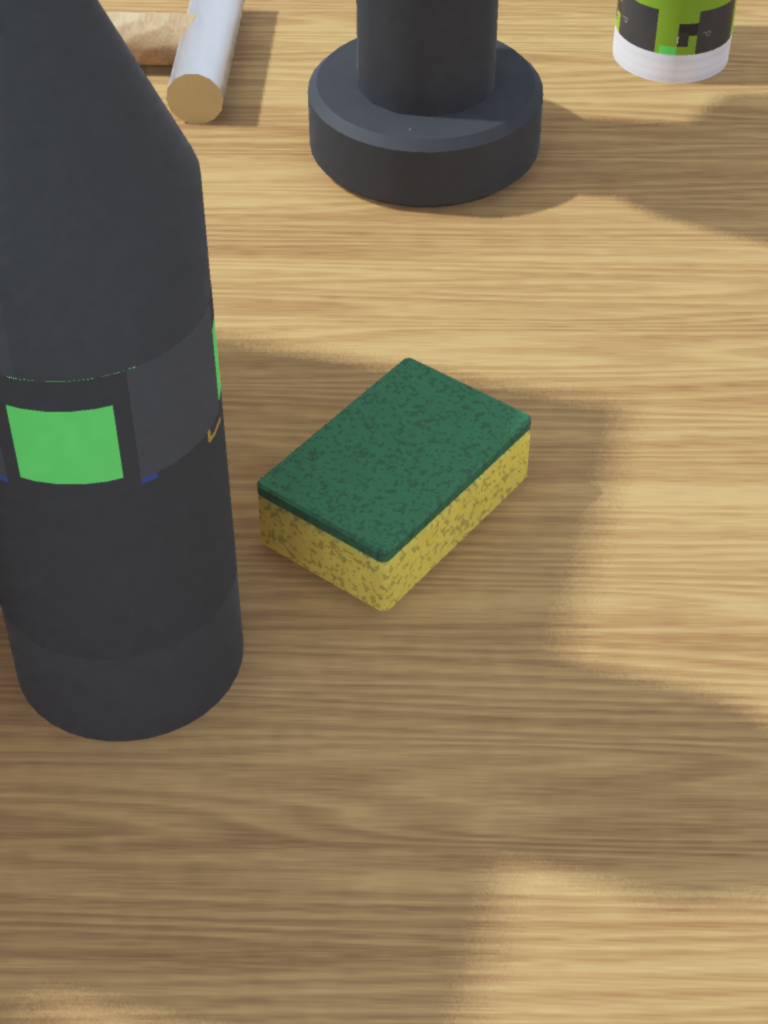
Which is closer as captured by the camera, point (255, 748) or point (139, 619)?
point (139, 619)

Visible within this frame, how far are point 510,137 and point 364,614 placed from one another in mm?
263

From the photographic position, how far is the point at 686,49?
826 mm

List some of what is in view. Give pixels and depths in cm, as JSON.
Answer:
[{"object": "sponge", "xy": [394, 482], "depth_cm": 59.2}]

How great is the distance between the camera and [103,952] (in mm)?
496

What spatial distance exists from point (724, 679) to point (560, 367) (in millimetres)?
167

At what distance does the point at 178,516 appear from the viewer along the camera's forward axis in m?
0.49

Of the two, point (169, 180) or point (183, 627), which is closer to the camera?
point (169, 180)

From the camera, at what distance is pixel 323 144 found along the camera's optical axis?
2.515 feet

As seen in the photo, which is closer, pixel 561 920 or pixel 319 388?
pixel 561 920

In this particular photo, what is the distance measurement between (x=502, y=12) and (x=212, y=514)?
0.47 m

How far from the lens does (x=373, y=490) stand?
1.932 feet

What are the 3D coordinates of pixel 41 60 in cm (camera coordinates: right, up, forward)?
(-8.0, 10.6, 40.4)

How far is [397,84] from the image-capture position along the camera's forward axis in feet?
2.44

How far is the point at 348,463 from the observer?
23.57 inches

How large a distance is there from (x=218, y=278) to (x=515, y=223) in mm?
134

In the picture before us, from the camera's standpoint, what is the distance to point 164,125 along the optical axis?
1.425 feet

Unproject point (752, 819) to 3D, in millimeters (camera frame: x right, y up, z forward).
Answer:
(113, -94, 528)
